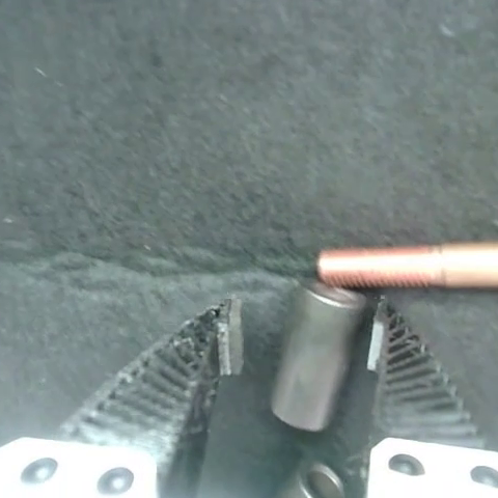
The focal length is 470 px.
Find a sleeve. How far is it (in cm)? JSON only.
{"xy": [314, 358], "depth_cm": 13.3}
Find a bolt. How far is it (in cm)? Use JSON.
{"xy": [458, 265], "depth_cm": 12.2}
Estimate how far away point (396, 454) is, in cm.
7.8
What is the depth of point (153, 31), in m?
0.151
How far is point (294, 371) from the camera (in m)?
0.136
